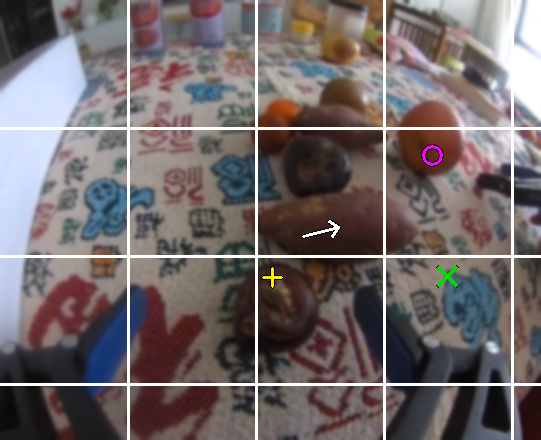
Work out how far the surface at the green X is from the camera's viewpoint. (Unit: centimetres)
Approximately 14.5 cm.
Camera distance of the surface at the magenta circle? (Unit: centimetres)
Approximately 17.4 cm.
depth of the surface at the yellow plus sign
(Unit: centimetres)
Approximately 11.5 cm.
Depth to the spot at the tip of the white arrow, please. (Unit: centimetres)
Approximately 12.3 cm.
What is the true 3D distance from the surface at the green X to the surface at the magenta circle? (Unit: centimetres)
Approximately 9.8 cm.
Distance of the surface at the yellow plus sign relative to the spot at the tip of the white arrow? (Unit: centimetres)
Approximately 4.1 cm.
